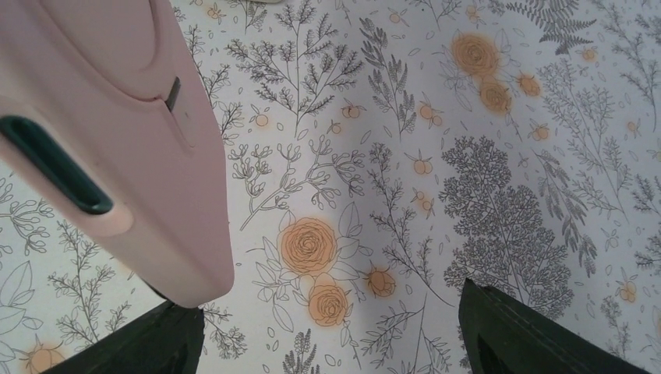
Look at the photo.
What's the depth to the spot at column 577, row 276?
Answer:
0.261 meters
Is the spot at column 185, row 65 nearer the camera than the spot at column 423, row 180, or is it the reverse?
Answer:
The spot at column 185, row 65
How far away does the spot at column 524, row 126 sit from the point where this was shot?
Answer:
0.285 meters
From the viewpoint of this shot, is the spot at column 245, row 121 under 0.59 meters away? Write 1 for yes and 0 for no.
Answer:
1
